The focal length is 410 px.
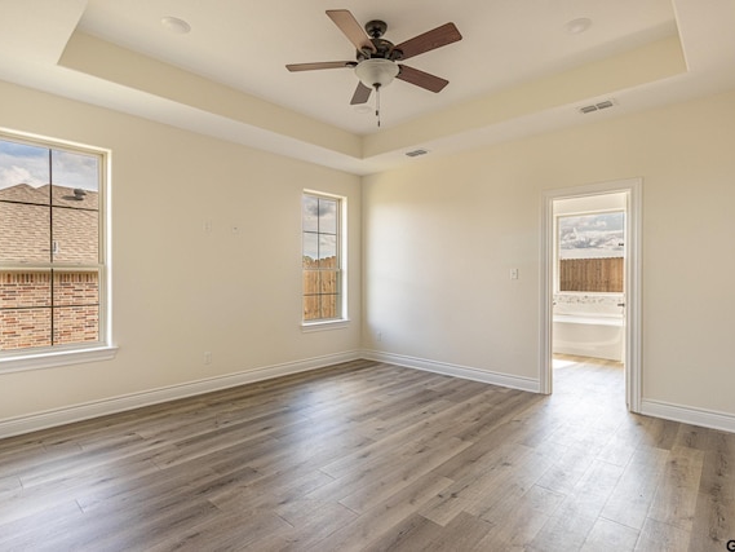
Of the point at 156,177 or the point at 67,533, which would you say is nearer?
the point at 67,533

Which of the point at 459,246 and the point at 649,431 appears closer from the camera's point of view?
the point at 649,431

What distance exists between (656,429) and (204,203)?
4.81 metres

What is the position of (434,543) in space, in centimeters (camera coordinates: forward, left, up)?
(195, -33, -129)

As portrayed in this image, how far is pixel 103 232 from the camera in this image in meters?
3.88

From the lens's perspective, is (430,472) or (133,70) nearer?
(430,472)

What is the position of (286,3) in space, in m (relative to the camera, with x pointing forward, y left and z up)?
(2.73, 0.54, 1.82)

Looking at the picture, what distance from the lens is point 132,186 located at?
3.94 m

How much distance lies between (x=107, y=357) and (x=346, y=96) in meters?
3.42

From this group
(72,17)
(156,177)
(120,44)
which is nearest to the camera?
(72,17)

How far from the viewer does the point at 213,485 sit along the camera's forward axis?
8.29ft

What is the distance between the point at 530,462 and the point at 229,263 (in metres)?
3.62

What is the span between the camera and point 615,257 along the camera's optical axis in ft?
22.2

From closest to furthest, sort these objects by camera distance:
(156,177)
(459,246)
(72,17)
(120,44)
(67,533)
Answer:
1. (67,533)
2. (72,17)
3. (120,44)
4. (156,177)
5. (459,246)

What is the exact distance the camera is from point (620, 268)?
22.1ft

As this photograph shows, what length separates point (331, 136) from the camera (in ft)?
16.3

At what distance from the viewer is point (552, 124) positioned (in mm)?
4091

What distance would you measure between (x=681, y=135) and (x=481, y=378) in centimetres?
317

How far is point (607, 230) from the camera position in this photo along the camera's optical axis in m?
6.90

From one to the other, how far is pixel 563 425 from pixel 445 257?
8.07 feet

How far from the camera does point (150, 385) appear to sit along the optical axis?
408 cm

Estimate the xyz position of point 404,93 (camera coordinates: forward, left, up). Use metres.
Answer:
(4.05, -0.38, 1.83)

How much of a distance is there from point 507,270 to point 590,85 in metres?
2.02
